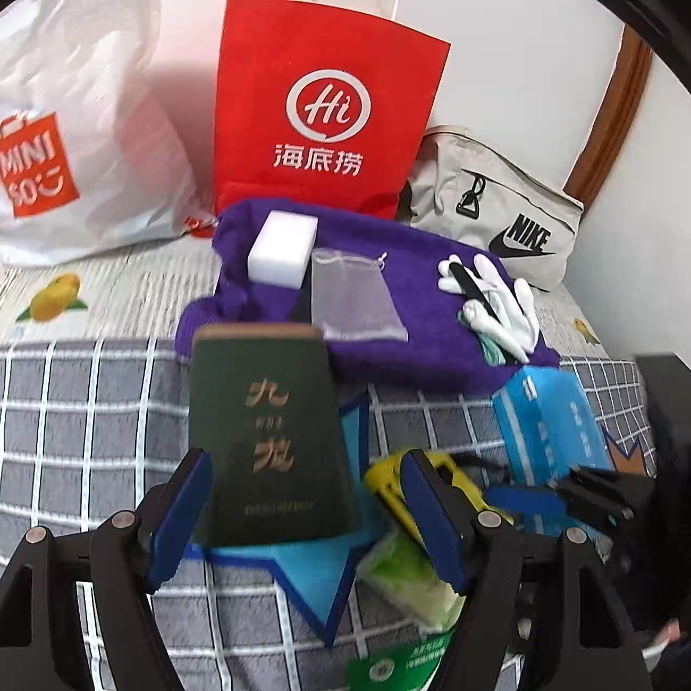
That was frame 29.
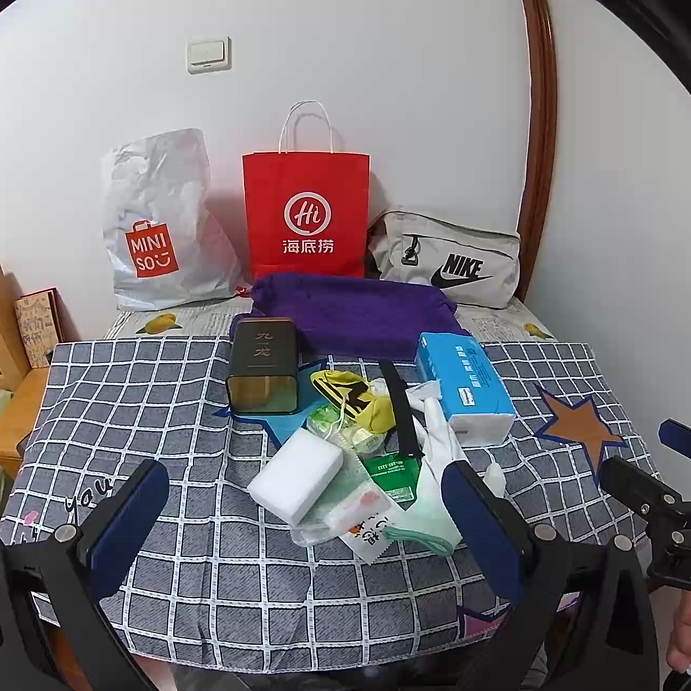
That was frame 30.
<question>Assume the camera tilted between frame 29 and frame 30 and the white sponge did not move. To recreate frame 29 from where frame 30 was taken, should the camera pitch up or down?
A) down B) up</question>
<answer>A)</answer>
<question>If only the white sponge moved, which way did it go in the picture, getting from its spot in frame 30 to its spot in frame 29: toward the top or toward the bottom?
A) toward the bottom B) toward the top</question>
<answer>B)</answer>
